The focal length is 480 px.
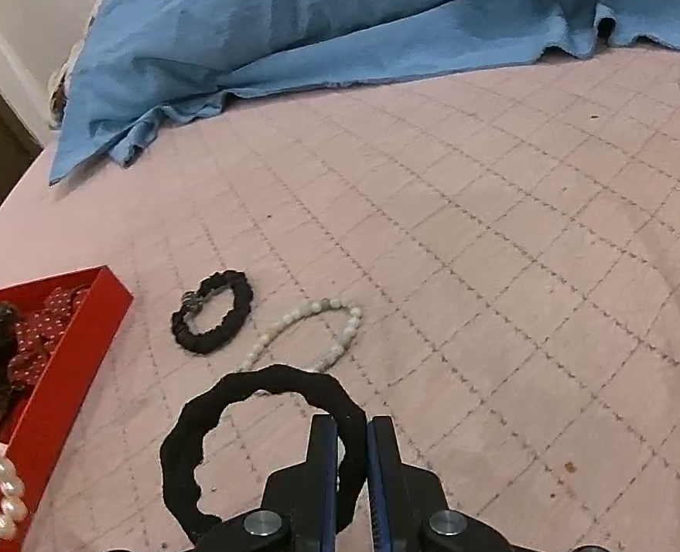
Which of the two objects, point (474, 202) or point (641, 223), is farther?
point (474, 202)

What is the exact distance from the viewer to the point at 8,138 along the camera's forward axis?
1.049 meters

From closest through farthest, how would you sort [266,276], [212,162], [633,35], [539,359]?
[539,359] → [266,276] → [633,35] → [212,162]

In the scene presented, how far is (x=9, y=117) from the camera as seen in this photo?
1.034m

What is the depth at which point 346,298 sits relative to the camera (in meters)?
0.250

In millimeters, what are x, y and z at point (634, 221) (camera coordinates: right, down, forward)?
(150, -30, 208)

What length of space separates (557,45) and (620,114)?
10.9cm

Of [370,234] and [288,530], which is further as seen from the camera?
[370,234]

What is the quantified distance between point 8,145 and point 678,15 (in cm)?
144.7

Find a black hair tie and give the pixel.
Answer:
(196, 435)

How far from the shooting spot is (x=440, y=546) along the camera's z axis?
69mm

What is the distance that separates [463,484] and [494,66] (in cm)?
34.0

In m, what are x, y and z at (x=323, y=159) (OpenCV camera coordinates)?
(-0.012, -0.089, 0.355)

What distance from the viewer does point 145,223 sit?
409 millimetres

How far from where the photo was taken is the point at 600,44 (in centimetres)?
33.9

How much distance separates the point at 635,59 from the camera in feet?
1.001

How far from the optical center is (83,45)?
2.216 feet

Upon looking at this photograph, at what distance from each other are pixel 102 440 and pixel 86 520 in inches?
2.07
